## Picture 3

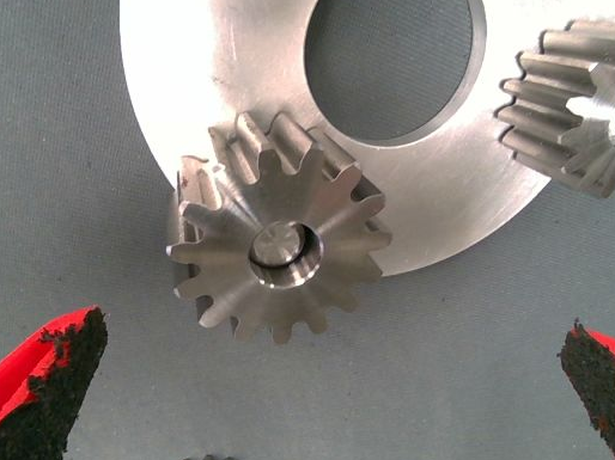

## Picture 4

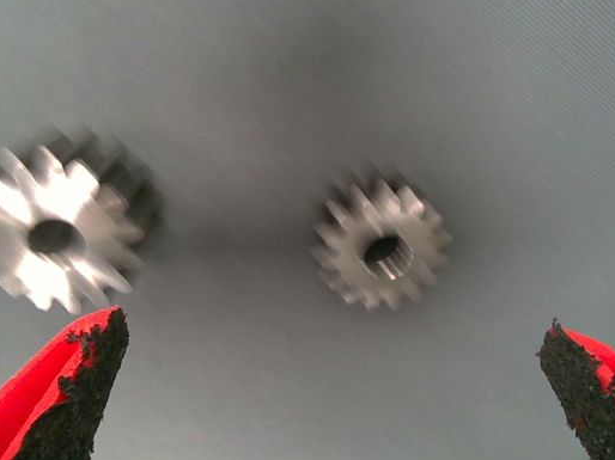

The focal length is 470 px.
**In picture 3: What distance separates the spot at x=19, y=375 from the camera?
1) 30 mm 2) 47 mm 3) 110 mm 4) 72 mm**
4

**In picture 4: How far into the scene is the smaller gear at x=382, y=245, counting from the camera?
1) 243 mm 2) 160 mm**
2

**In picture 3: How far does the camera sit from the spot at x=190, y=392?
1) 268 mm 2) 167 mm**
2

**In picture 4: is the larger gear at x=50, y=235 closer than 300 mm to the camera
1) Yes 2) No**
1

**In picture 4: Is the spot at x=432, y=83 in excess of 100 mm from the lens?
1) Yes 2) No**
1

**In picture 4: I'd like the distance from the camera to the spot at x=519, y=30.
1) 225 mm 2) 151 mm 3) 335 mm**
2

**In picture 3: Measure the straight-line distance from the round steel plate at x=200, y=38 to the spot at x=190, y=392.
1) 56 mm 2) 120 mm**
2

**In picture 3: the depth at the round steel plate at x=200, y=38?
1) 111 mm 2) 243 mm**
1

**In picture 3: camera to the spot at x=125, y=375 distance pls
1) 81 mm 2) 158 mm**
2

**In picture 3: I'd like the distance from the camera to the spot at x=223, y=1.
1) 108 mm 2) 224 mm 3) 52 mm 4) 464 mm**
1

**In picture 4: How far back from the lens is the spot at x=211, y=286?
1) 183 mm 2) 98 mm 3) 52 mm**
1

